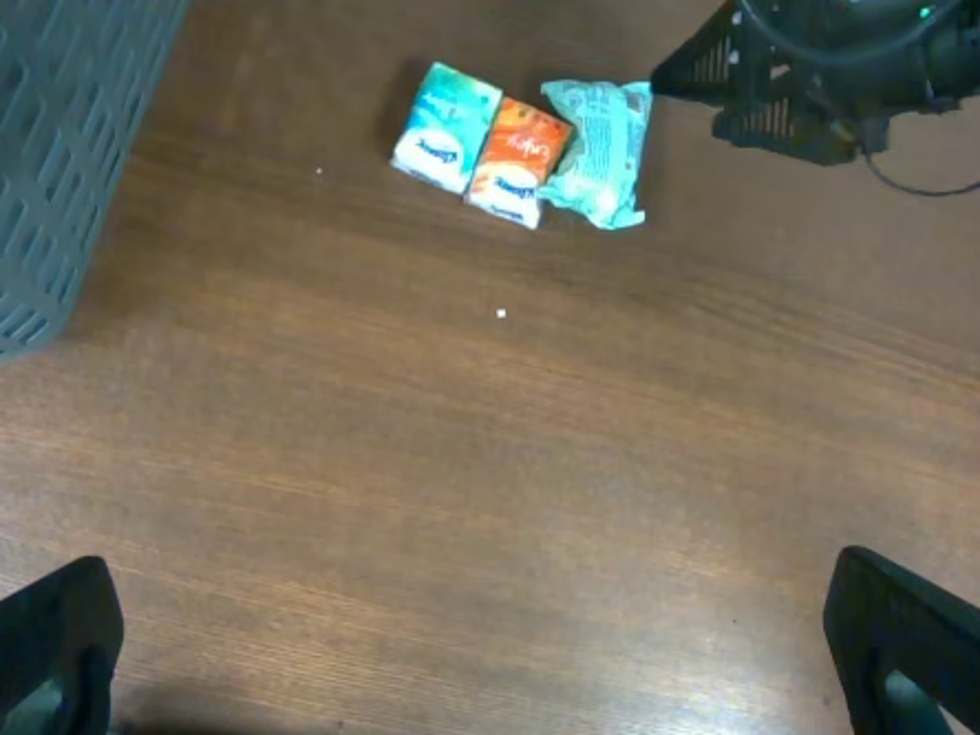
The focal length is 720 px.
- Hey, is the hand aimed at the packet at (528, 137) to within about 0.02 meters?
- no
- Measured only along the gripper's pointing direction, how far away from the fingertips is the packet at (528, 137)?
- 0.408 meters
